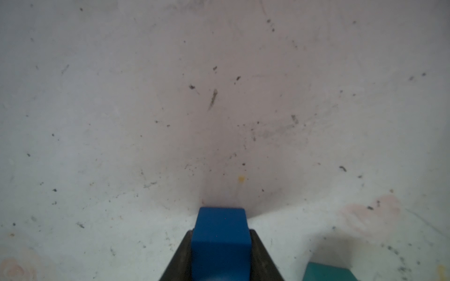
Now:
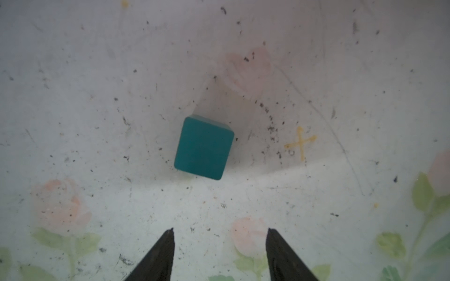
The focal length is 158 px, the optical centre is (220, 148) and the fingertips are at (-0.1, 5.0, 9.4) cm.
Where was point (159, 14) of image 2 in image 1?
[274, 182]
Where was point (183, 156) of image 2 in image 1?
out of view
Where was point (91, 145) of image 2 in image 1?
out of view
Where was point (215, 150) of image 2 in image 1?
out of view
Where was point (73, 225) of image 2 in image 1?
out of view
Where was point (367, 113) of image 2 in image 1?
out of view
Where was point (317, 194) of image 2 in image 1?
out of view
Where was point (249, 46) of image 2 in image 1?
[374, 195]
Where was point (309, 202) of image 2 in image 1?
out of view
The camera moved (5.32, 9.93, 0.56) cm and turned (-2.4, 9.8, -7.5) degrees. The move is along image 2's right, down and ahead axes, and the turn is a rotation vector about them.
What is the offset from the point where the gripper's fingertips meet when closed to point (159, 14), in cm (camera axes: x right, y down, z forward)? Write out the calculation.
In image 1: (274, 182)
Lens distortion: small
Corrected for the turn = (274, 182) rotated by (2.4, -9.8, 7.5) degrees = (241, 179)
Shift in y = 179 - 14 = 165 px
Pixels from centre = 179 - 148 = 31 px
Depth = (focal length × move down - pixels from centre × move ahead) / shift = (158 × 9.93 - 31 × 0.56) / 165 = (1568.94 - 17.36) / 165 = 1551.58 / 165 = 9.4 cm
Right of the camera ≈ -3.6 cm
Down from the camera ≈ -7.5 cm
From the fingertips = (right, down, depth) - fingertips = (-3.6, -7.5, 9.4) - (-0.1, 5.0, 9.4) = (-3.5, -12.5, 0.0) cm
If I closed now, would that point be between the fingertips? no
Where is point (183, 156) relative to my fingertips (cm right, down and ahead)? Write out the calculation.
In image 1: out of view, so can't triangulate
Depth ≈ 9.4 cm
Right of the camera = (x - centre x) × depth / focal length = (183 - 220) × 9.4 / 158 = -2.2 cm
Down from the camera = (y - centre y) × depth / focal length = (156 - 148) × 9.4 / 158 = 0.5 cm
From the fingertips = (right, down, depth) - fingertips = (-2.2, 0.5, 9.4) - (-0.1, 5.0, 9.4) = (-2.1, -4.5, 0.0) cm
If I closed now, would that point be between the fingertips? no
